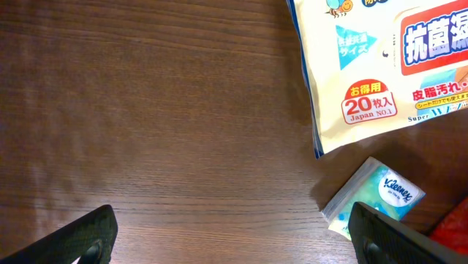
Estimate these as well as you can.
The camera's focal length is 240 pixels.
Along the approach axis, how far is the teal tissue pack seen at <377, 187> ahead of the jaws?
Something like 9.2cm.

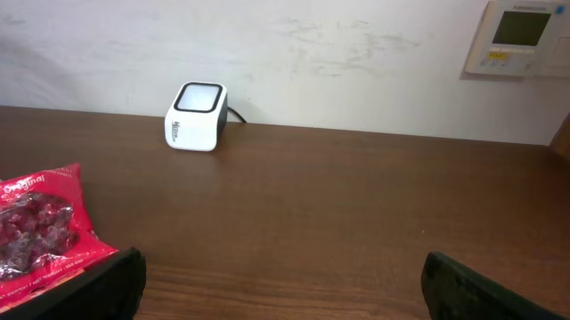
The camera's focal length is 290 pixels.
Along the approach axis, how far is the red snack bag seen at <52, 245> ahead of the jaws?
Something like 12.6cm.

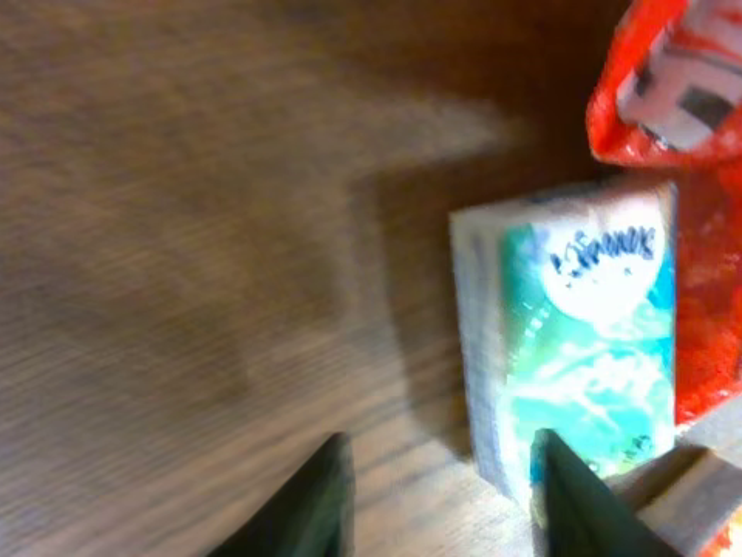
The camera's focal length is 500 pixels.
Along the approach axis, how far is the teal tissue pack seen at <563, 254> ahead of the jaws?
Something like 2.3cm.

